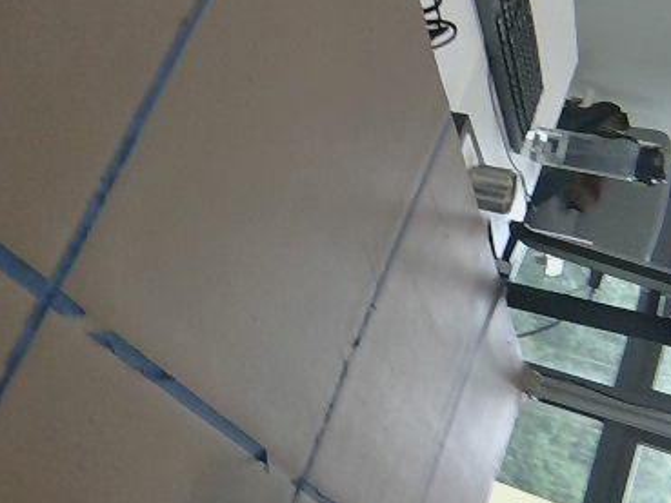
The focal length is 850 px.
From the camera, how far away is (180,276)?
0.522 m

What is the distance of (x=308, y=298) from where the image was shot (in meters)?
0.698

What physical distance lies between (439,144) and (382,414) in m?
0.300

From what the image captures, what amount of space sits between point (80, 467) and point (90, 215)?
0.151 meters

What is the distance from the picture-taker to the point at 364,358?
847 millimetres

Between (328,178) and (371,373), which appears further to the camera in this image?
(371,373)

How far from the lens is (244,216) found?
1.885 ft

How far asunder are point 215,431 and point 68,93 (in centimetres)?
30.1

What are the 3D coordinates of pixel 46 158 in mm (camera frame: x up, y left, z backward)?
(44, 138, -395)

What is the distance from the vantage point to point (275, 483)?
0.726 meters

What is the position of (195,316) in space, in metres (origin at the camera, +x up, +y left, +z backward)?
(-0.043, 0.092, -0.548)

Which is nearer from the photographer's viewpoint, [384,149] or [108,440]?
[108,440]

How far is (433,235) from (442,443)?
385 mm

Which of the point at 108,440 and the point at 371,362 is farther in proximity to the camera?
the point at 371,362

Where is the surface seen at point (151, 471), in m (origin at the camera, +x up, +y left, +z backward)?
(-0.144, 0.120, -0.545)

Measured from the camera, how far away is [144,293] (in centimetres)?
49.2

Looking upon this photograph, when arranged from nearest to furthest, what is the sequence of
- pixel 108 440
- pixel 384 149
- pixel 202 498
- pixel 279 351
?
1. pixel 108 440
2. pixel 202 498
3. pixel 279 351
4. pixel 384 149

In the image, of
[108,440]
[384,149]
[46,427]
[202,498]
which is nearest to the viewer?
[46,427]

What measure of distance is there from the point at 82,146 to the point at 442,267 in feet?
2.136

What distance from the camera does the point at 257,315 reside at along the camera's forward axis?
626 millimetres

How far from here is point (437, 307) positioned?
1.025 metres

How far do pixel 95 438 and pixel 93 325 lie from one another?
73 mm

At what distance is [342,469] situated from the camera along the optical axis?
34.22 inches
